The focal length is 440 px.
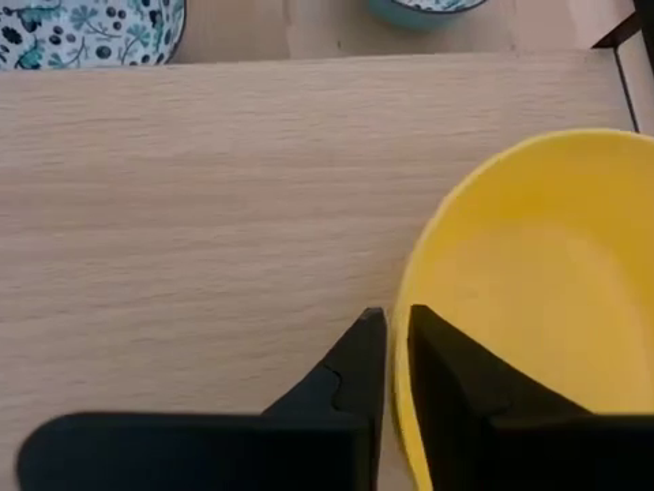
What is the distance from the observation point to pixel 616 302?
0.443 ft

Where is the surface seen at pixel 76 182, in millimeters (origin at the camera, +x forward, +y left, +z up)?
(131, 73, 18)

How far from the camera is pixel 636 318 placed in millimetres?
134

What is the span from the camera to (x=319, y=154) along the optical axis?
5.54 inches

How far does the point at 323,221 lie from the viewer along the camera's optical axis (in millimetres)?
142

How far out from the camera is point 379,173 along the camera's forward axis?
142 millimetres

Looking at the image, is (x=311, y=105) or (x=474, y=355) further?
(x=311, y=105)

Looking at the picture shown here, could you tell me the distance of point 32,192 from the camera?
12.9 cm

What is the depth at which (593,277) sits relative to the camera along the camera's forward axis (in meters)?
0.14

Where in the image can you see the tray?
(157,233)

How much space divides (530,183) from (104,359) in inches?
5.14

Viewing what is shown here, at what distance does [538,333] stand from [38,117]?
0.16 metres

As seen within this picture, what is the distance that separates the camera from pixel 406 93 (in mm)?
148

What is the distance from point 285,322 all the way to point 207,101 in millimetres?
73

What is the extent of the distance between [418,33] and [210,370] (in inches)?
11.19

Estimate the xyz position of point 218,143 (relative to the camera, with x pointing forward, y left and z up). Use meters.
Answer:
(0.138, 0.033, 0.031)

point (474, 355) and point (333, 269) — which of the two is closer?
point (474, 355)
